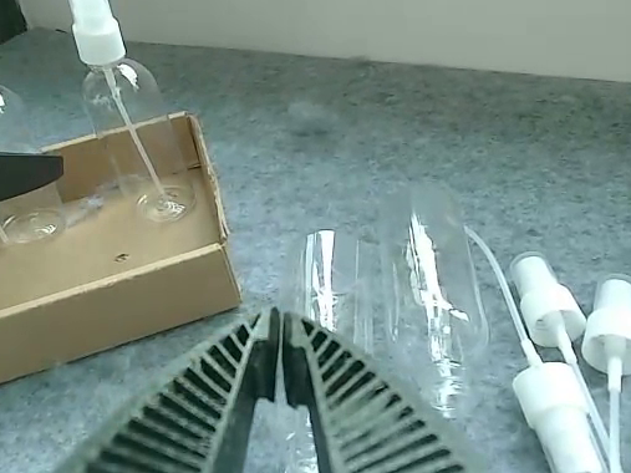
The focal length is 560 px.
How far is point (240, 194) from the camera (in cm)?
35.9
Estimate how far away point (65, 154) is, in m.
0.355
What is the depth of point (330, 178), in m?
0.360
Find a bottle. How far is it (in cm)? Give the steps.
Pixel: (123, 101)
Edges: (86, 111), (155, 82)
Apparent size = sqrt((155 - 86)**2 + (111 - 82)**2) = 75 px
Actual size ~ 3.9 cm
Depth = focal length * actual size / apparent size = 560 * 3.9 / 75 = 29.1 cm
